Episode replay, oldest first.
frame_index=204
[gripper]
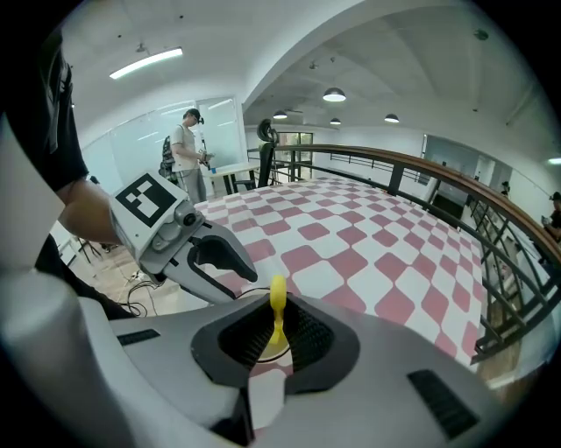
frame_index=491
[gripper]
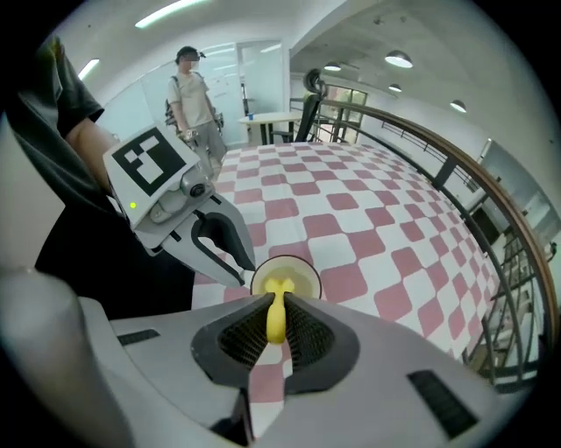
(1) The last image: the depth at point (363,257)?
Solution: 243 mm.
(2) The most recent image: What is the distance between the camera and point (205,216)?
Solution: 140 mm.
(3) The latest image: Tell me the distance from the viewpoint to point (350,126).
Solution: 1051 mm.
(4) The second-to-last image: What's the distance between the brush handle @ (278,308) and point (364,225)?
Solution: 412 mm.
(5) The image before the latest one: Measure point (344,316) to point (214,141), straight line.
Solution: 3690 mm.
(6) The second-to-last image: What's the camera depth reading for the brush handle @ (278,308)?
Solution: 92 mm.
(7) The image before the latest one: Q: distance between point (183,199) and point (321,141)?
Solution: 6984 mm.
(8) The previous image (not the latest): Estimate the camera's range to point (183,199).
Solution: 138 mm.
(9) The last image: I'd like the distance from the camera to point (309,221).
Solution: 304 mm.
